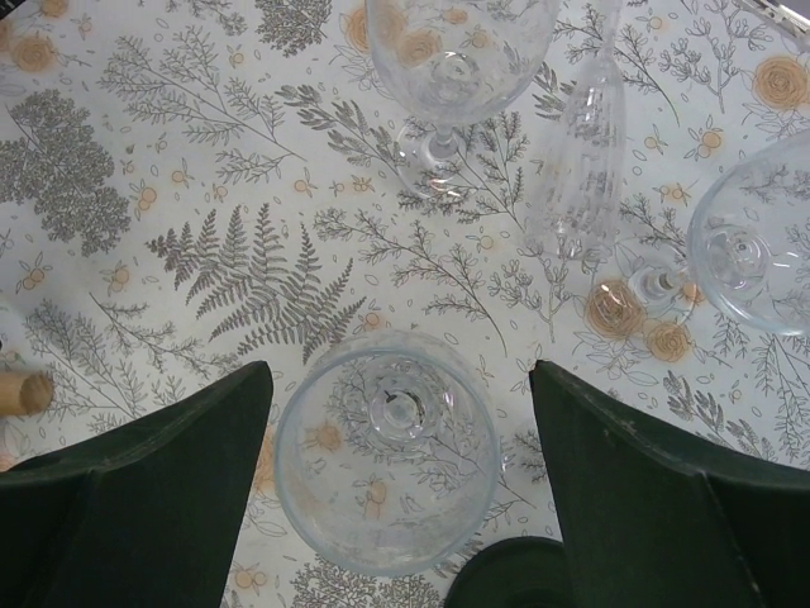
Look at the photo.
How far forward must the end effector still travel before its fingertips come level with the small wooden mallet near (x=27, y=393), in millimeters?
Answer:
About 80mm
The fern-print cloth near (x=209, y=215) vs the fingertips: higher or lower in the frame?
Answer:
Higher
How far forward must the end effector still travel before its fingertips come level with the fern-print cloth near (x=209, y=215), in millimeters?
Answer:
About 191mm
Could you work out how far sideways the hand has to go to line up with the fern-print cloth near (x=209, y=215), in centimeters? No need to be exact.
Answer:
Left: 14cm
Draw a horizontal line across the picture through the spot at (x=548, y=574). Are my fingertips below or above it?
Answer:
Above
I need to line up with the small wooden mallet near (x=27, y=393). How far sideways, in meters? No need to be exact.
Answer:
Left: 0.24m
